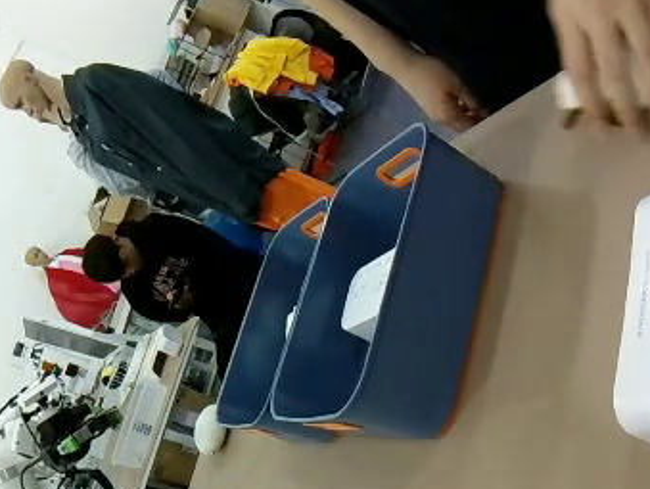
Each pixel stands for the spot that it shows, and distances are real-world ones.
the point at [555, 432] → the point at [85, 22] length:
4.95m
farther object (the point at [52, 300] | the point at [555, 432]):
The point at [52, 300]
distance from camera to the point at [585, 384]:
0.44m
